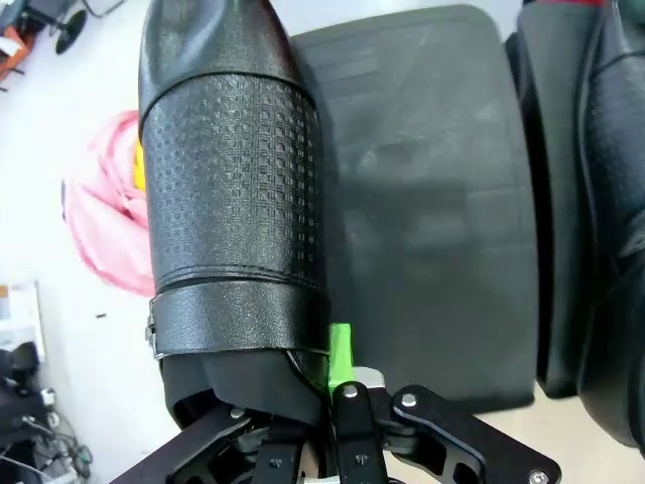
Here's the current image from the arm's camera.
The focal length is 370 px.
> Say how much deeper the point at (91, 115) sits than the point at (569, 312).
140.8 centimetres.
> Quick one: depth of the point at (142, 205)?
55.8 centimetres.
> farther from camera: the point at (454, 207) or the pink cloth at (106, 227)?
The pink cloth at (106, 227).
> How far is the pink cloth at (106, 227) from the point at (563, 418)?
70.6 centimetres.
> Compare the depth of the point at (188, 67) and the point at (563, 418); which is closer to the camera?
The point at (188, 67).
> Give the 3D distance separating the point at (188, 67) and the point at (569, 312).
23.0 centimetres.
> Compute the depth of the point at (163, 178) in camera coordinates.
10.8 centimetres.
